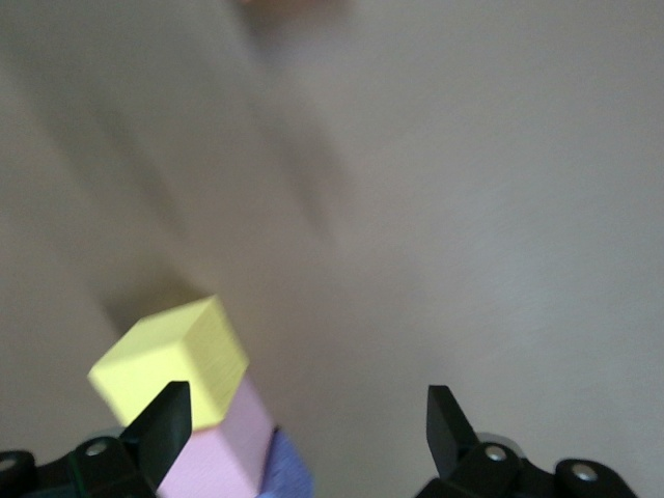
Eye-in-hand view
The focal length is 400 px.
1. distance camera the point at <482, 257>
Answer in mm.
263 millimetres
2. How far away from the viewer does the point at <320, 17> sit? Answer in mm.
220 millimetres
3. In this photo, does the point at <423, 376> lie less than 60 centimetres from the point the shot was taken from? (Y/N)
Y
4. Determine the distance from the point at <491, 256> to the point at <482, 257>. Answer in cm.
0.5 centimetres
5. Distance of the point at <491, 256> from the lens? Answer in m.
0.262 metres
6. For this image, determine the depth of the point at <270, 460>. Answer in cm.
29.3 centimetres
